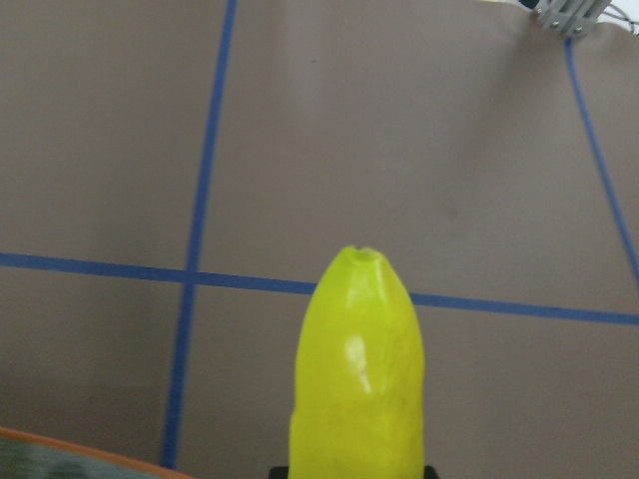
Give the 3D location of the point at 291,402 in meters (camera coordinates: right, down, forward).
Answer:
(-0.020, 0.114, 0.327)

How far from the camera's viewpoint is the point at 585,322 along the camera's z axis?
365mm

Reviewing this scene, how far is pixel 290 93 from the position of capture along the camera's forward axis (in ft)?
1.474

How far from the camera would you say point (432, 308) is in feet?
1.189

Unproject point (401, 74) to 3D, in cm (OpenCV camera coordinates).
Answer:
(8.3, -16.9, 46.8)

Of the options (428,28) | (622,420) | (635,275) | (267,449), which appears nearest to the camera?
(267,449)

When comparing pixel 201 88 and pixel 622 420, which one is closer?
pixel 622 420

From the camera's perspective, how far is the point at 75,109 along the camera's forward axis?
0.427 m

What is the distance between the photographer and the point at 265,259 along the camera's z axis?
14.68 inches

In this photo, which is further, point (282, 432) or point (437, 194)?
point (437, 194)

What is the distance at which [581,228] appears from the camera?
1.319 ft

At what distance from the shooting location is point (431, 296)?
0.367 m

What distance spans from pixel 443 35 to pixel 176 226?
34.6 cm

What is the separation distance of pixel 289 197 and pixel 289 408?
0.172 meters

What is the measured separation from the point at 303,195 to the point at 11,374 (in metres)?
0.255

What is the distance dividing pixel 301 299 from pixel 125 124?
232 millimetres

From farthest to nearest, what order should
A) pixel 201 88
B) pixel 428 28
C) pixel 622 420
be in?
pixel 428 28 > pixel 201 88 > pixel 622 420

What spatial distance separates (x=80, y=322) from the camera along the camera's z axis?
13.53 inches

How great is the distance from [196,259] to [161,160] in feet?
0.339

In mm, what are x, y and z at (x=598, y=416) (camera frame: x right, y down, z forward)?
(202, 127, 334)

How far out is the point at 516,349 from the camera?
1.157ft

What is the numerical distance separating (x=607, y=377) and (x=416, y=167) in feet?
0.739

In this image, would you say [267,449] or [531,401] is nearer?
[267,449]
